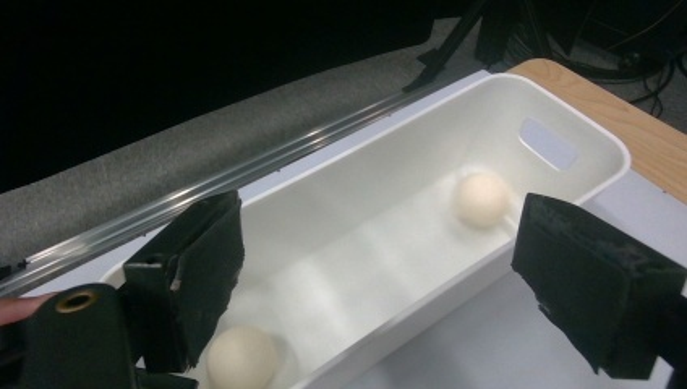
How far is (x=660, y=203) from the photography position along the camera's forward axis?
0.893 ft

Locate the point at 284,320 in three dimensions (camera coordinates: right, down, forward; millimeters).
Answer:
(-41, 88, 245)

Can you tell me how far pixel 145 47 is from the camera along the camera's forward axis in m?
0.97

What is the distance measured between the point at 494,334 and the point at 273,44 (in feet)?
3.65

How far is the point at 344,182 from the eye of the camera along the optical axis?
8.75 inches

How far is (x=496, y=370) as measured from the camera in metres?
0.22

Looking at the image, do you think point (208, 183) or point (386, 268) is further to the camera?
point (208, 183)

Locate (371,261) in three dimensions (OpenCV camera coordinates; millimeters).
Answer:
(22, 51, 265)

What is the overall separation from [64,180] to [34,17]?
2.087 ft

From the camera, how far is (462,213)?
28.0cm

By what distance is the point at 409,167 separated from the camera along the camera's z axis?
253 millimetres

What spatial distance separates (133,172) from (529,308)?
1.35 meters

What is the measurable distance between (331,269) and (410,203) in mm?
84

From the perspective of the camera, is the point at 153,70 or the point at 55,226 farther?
the point at 55,226

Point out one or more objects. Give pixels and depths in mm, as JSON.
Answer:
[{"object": "white bin", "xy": [381, 201], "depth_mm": 267}]

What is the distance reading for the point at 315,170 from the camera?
0.20 meters

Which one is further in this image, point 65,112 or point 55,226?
point 55,226

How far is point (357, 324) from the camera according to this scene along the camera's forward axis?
0.784ft
